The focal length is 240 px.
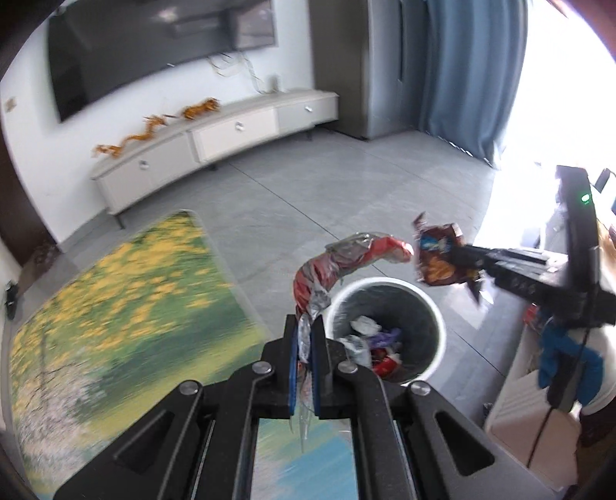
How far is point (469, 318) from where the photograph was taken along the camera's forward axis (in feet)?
2.23

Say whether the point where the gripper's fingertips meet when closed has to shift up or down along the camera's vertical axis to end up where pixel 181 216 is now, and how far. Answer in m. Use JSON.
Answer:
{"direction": "up", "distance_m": 0.109}

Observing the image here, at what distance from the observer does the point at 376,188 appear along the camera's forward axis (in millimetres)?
1223

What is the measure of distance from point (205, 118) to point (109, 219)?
98.2 cm

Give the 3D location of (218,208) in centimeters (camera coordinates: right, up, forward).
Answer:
(-45.7, 26.9, 117.5)

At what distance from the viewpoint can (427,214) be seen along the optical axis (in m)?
1.06

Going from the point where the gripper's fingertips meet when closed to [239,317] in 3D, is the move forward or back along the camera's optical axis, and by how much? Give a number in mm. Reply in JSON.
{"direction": "forward", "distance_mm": 104}

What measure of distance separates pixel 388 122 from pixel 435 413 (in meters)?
2.11

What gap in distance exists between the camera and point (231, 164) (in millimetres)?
1547

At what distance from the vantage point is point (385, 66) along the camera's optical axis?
4.089 ft

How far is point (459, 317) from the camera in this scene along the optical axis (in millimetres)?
686

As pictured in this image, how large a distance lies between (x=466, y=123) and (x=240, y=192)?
2011 mm

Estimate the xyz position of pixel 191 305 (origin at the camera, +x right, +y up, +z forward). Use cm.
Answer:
(-13.0, -5.3, 24.7)

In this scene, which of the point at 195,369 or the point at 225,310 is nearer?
the point at 195,369

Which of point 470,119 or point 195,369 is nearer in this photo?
point 195,369

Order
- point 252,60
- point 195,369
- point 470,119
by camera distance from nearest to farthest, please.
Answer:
1. point 195,369
2. point 252,60
3. point 470,119

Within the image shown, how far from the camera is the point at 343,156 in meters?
1.51

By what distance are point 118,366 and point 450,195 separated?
154.7 centimetres

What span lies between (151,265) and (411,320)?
0.54 metres

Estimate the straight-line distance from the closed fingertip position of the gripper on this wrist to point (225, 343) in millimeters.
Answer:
126

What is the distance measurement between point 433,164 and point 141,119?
2.03m

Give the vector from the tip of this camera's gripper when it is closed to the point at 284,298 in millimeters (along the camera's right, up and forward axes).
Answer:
(-69, -97, 659)

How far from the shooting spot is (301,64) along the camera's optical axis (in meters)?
1.49

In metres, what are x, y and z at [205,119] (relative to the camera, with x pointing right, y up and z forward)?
(-0.597, 0.835, 1.142)

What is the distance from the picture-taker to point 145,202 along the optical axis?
1324mm

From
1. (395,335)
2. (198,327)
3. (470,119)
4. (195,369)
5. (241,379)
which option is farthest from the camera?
(470,119)
